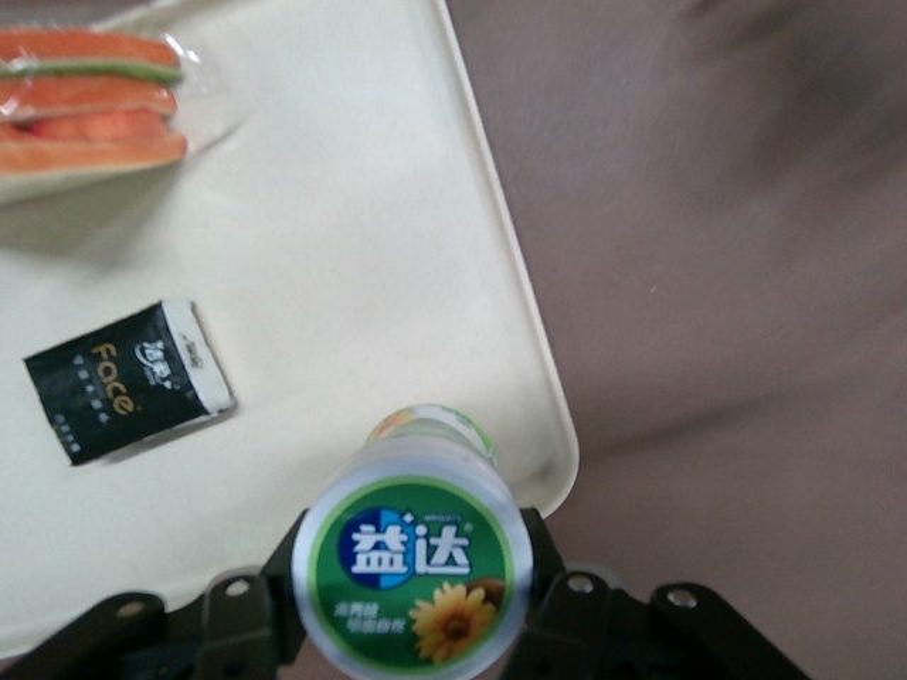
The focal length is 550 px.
Operator: Between the sandwich at (89, 106) and the sachet at (128, 381), how far is it? Reply in plain English.
Robot: The actual distance between the sachet and the sandwich is close to 11.1 centimeters.
Operator: Does the sachet fit in 9.8 centimeters of space side to side? Reply YES or NO.
Robot: YES
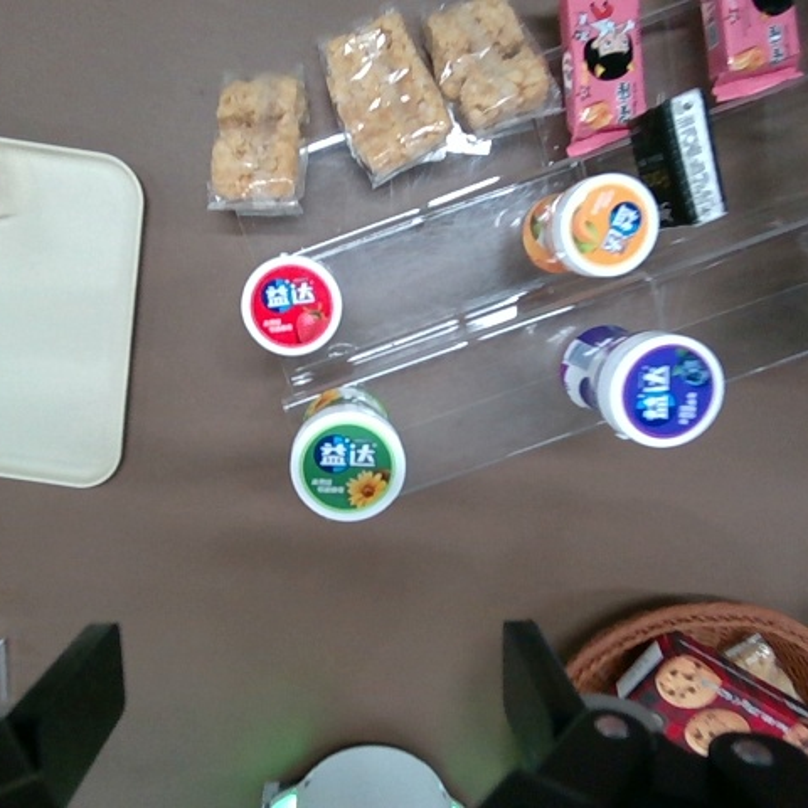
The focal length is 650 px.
Operator: Between the tray at (32, 388) and the green gum at (349, 470), how far is it? Reply in plain English.
Robot: The actual distance between the green gum and the tray is close to 34.6 centimeters.
Operator: Does the green gum fit in 3 centimeters of space side to side? Reply YES or NO.
Robot: NO
